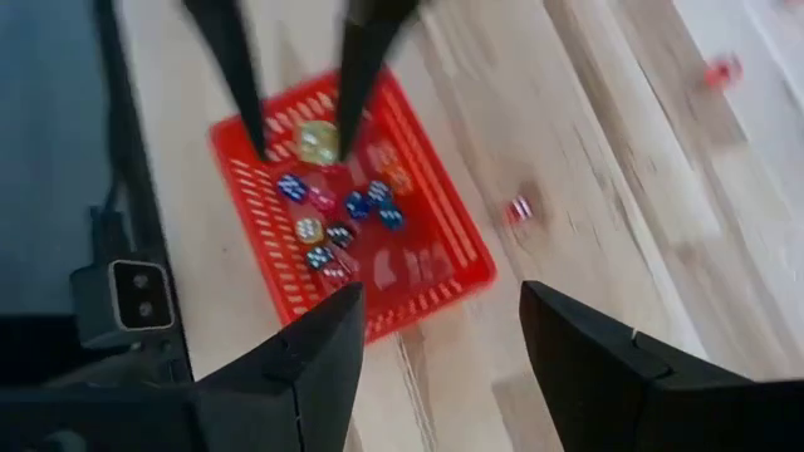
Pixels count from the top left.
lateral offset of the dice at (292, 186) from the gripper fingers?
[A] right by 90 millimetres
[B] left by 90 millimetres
B

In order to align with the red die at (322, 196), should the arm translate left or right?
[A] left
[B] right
A

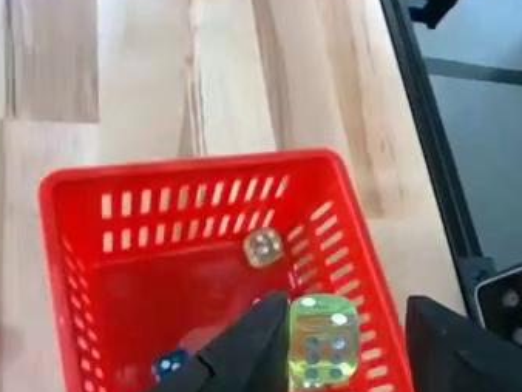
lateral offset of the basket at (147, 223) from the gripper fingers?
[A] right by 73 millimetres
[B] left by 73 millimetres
B

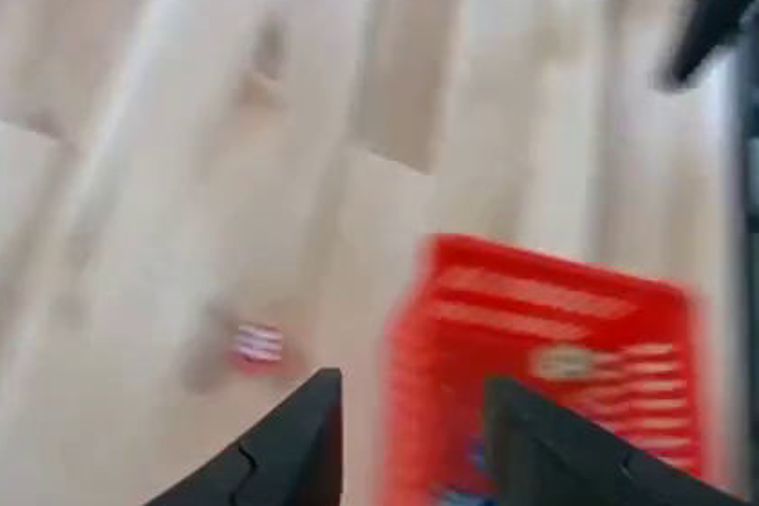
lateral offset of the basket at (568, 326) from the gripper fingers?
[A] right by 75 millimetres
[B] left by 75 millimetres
A

